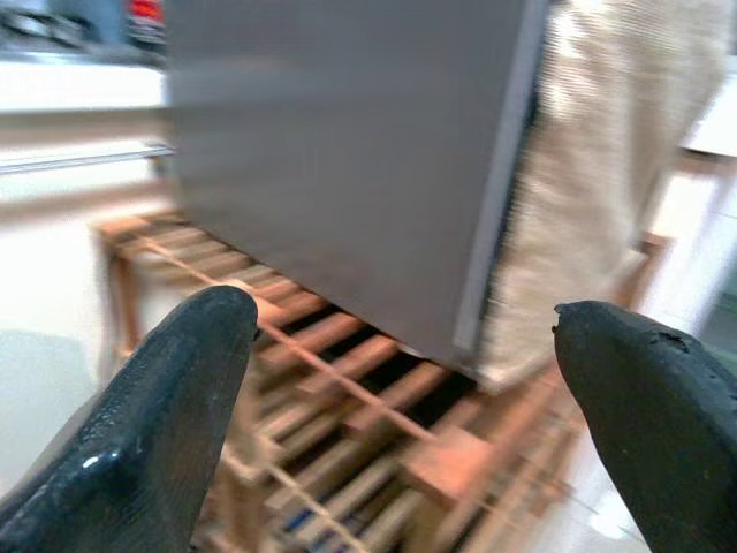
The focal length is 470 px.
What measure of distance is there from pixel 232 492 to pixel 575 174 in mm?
489

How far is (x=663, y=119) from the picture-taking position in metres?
0.343

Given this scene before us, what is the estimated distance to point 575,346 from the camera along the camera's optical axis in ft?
0.306

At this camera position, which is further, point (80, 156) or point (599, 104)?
point (80, 156)

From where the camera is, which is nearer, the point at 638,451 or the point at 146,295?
the point at 638,451

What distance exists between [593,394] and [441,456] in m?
0.259

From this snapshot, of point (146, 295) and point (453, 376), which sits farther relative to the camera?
point (146, 295)

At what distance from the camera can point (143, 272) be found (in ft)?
1.909

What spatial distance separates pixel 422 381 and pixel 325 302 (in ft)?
0.464

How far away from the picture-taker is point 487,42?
295 mm

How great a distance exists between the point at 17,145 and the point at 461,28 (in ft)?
1.433

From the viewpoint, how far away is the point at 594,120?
0.278 m

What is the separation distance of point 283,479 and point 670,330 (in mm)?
497

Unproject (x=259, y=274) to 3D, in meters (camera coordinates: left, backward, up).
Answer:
(0.123, -0.528, -0.002)

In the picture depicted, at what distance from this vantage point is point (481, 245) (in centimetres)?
33.9

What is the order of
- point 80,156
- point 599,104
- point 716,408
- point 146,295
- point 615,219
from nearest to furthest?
point 716,408, point 599,104, point 615,219, point 80,156, point 146,295

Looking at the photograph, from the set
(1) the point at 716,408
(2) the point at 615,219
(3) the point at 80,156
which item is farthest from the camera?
(3) the point at 80,156

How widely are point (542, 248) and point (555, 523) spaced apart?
86.2cm

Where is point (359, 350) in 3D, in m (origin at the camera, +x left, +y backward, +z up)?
(0.008, -0.433, -0.072)

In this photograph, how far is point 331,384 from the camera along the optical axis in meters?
0.407

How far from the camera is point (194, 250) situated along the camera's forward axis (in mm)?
589

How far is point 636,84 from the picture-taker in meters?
0.288

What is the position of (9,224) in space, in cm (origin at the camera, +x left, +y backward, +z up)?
(37.0, -47.9, 5.1)
